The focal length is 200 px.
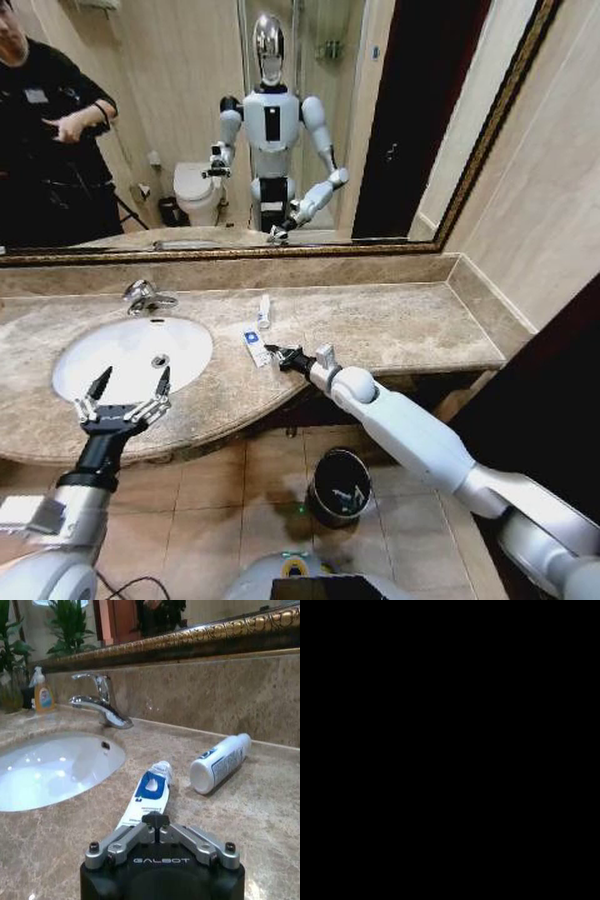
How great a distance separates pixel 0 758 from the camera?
58.2cm

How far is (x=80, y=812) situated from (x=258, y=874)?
22.4 cm

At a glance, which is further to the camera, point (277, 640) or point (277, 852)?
point (277, 640)

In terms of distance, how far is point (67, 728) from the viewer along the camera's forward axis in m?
0.694

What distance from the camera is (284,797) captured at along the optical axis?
267 millimetres

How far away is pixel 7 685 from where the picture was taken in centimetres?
103.2

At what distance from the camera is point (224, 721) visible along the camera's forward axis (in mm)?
458

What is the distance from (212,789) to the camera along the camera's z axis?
0.298m

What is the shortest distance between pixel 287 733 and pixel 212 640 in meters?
0.199

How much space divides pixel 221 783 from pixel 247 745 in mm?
84

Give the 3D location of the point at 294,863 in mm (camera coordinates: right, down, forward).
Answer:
(133, 78, 189)

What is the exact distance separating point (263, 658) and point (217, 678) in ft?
0.302

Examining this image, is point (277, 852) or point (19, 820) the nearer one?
point (277, 852)

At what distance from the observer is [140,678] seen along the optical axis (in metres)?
0.613

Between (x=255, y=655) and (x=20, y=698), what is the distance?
112.7 centimetres

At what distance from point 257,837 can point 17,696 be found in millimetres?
1204

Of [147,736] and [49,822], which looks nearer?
[49,822]

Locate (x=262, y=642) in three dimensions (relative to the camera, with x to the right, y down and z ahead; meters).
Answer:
(0.203, -0.146, 0.375)

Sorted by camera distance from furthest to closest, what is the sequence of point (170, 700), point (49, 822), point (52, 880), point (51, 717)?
point (51, 717) → point (170, 700) → point (49, 822) → point (52, 880)

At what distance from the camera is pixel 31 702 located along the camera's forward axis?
1072 millimetres

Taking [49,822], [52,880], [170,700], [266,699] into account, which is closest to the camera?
[52,880]

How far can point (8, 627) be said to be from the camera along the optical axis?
0.980m

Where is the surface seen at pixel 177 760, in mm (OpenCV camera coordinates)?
(51, 15, 389)
